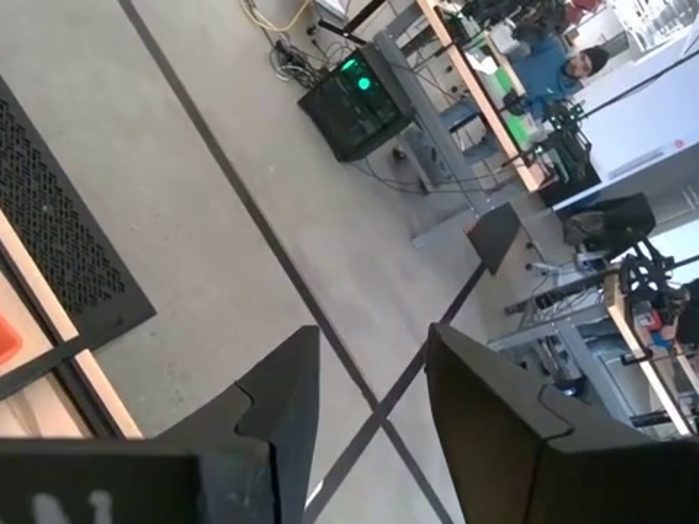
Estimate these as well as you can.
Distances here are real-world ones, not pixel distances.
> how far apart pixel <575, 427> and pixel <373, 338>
around 2.35m
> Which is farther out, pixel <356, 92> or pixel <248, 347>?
pixel <356, 92>
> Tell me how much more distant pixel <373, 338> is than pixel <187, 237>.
around 0.62m
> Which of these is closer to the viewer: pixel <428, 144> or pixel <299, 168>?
pixel <299, 168>
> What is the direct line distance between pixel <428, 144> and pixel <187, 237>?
around 1.92m
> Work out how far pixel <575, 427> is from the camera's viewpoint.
around 0.06m
